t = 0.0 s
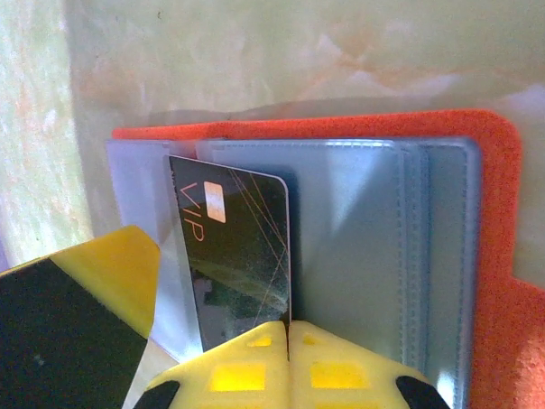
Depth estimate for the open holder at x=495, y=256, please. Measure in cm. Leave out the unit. 6.4
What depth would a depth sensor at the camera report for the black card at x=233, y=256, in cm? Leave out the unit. 11.1
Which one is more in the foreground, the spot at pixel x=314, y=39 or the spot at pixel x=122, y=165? spot at pixel x=314, y=39
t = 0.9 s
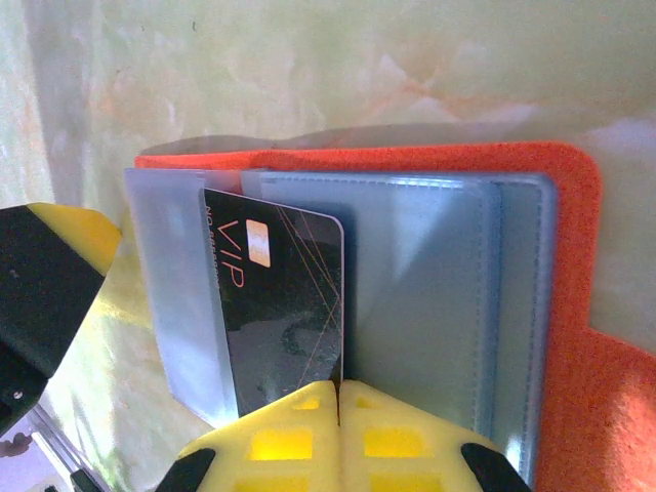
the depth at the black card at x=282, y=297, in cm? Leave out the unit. 10.8
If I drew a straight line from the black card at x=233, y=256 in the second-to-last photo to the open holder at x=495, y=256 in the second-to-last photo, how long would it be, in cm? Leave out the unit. 7.2
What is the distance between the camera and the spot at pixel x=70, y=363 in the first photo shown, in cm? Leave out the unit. 9.0
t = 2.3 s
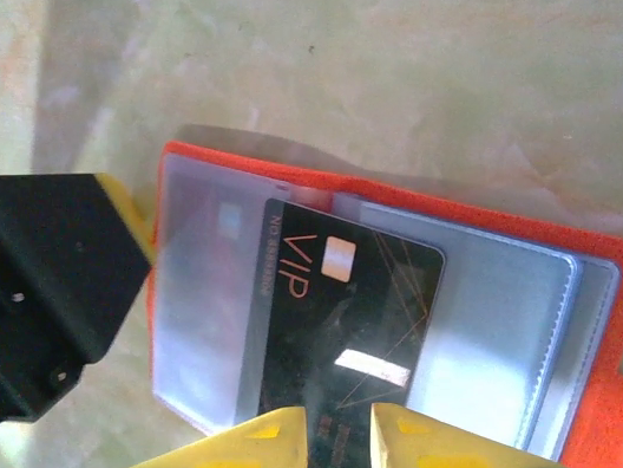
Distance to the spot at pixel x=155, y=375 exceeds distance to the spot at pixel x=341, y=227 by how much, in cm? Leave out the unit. 6.4
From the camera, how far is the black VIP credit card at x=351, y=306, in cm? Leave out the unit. 13.7
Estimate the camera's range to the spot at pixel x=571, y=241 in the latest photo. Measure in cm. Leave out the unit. 10.3
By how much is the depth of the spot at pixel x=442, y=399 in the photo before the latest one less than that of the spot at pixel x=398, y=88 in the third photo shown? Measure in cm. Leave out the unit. 3.6
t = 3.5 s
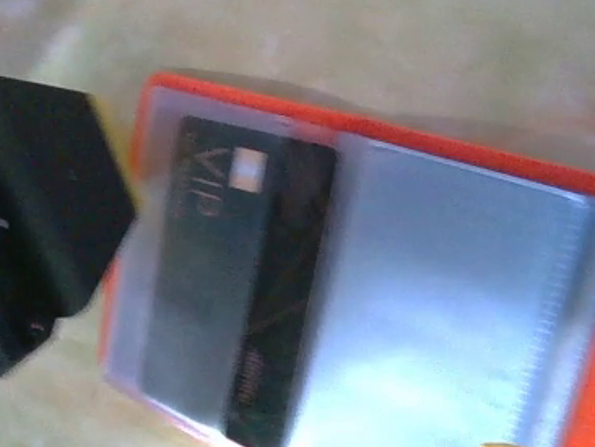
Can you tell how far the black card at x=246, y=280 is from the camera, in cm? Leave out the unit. 17.8
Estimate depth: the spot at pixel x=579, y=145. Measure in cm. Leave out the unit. 13.9
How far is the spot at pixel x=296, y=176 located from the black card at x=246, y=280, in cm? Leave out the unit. 3.3
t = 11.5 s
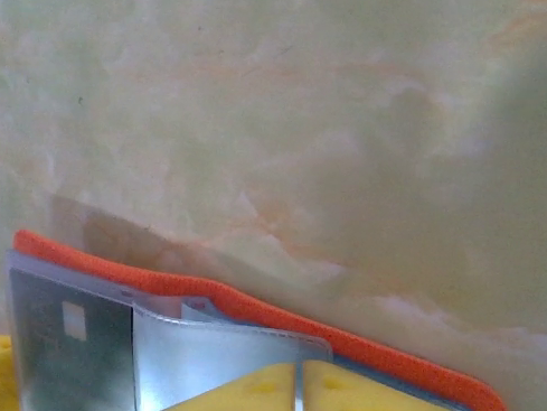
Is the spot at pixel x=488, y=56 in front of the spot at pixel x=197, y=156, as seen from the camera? Yes.
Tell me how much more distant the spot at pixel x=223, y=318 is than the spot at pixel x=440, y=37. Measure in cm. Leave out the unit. 3.3
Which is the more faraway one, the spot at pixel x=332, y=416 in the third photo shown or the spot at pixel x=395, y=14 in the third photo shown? spot at pixel x=332, y=416 in the third photo shown
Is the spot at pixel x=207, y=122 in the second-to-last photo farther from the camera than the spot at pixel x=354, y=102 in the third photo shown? Yes.
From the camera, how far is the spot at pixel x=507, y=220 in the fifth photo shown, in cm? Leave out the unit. 7.2
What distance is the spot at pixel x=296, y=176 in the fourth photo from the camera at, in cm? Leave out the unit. 16.7
